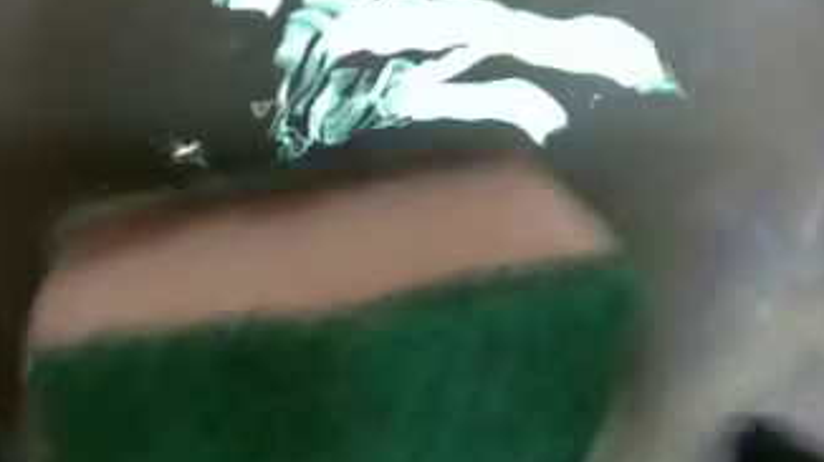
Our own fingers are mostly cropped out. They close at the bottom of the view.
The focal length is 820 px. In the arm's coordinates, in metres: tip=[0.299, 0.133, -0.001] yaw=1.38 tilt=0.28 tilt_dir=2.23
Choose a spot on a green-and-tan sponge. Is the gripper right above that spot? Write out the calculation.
Green-and-tan sponge: at (329, 374)
Going straight down, the gripper lands at: (335, 416)
Gap right in the image ≈ -0.005 m
Gap up in the image ≈ 0.020 m
Image right, in the arm's axes = (cos(yaw), sin(yaw)) = (cos(1.38), sin(1.38)) = (0.190, 0.982)
Image up, in the arm's axes = (-sin(yaw), cos(yaw)) = (-0.982, 0.190)
Move = gap right · image right + gap up · image up = -0.005 · (0.190, 0.982) + 0.020 · (-0.982, 0.190) = (-0.021, -0.001) m
New position = tip + move = (0.299, 0.133) + (-0.021, -0.001) = (0.278, 0.132) m
Length of the move = √((-0.021)² + (-0.001)²) = 0.021 m
Lined up (within 0.02 m)? 0.021 ≥ 0.02, so no
